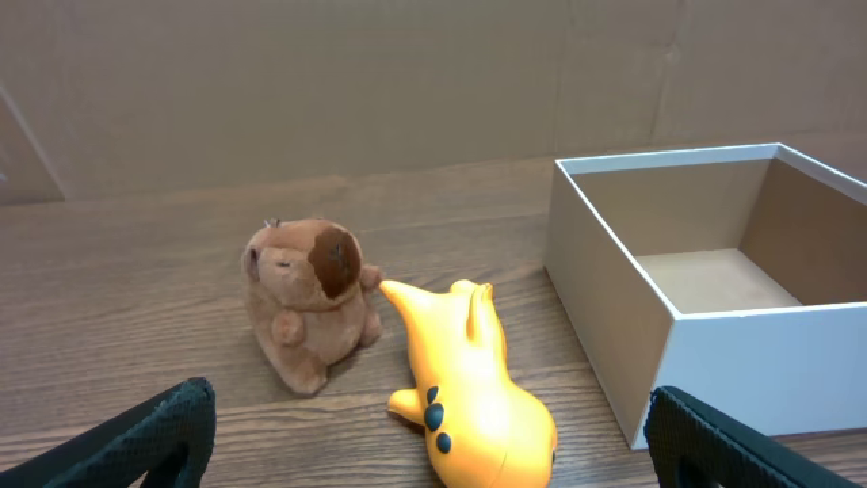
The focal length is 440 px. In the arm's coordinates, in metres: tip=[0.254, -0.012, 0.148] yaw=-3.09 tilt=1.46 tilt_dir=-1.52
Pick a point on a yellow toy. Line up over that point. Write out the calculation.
Yellow toy: pixel (489, 422)
Going straight down, the gripper lands: below the picture
Offset right in the picture ≈ 0.022 m
Offset up in the picture ≈ 0.063 m
Picture right, in the arm's axes = (cos(yaw), sin(yaw)) = (cos(-3.09), sin(-3.09)) = (-0.999, -0.052)
Picture up, in the arm's axes = (-sin(yaw), cos(yaw)) = (0.052, -0.999)
Move = offset right · picture right + offset up · picture up = 0.022 · (-0.999, -0.052) + 0.063 · (0.052, -0.999) = (-0.019, -0.064) m
Target = tip + move = (0.254, -0.012) + (-0.019, -0.064) = (0.235, -0.076) m
Length of the move = √((-0.019)² + (-0.064)²) = 0.067 m
Lined up before moving (within 0.02 m)? 0.067 ≥ 0.02, so no
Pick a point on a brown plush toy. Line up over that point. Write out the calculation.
Brown plush toy: pixel (312, 279)
Going straight down, the gripper lands: below the picture
Offset right in the picture ≈ -0.074 m
Offset up in the picture ≈ 0.144 m
Picture right, in the arm's axes = (cos(yaw), sin(yaw)) = (cos(-3.09), sin(-3.09)) = (-0.999, -0.052)
Picture up, in the arm's axes = (-sin(yaw), cos(yaw)) = (0.052, -0.999)
Move = offset right · picture right + offset up · picture up = -0.074 · (-0.999, -0.052) + 0.144 · (0.052, -0.999) = (0.081, -0.140) m
Target = tip + move = (0.254, -0.012) + (0.081, -0.140) = (0.335, -0.152) m
Length of the move = √(0.081² + (-0.140)²) = 0.162 m
Lined up before moving (within 0.02 m)? 0.162 ≥ 0.02, so no
